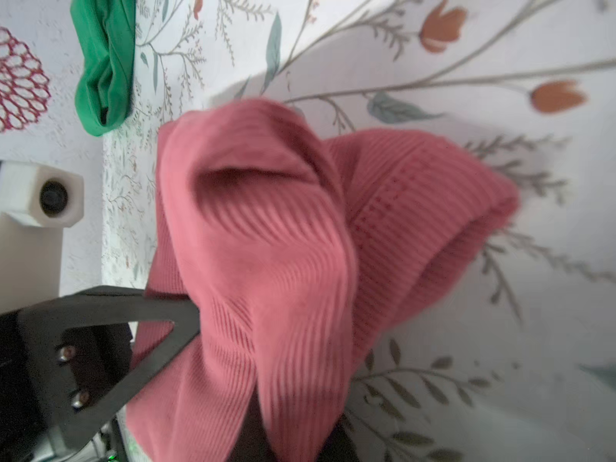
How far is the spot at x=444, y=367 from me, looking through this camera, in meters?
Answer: 0.070m.
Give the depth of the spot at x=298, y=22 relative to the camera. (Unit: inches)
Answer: 4.0in.
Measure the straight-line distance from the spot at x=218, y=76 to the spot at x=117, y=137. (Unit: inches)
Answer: 13.0in.
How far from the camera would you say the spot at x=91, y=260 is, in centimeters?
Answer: 55.2cm.
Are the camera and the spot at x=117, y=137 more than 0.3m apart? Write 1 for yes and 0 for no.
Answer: 1
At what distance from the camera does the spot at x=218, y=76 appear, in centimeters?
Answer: 15.0cm.
